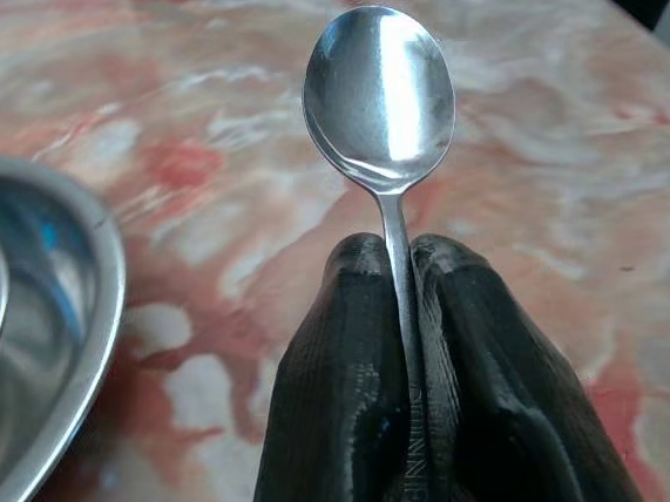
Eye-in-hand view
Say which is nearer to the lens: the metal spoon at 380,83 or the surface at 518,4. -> the metal spoon at 380,83
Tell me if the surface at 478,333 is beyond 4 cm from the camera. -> yes
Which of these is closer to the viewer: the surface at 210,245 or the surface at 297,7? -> the surface at 210,245
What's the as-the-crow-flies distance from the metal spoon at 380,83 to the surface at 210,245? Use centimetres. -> approximately 12.0 cm
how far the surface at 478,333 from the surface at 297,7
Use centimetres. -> approximately 43.1 cm
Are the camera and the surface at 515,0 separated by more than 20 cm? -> yes
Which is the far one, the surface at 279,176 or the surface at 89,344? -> the surface at 279,176
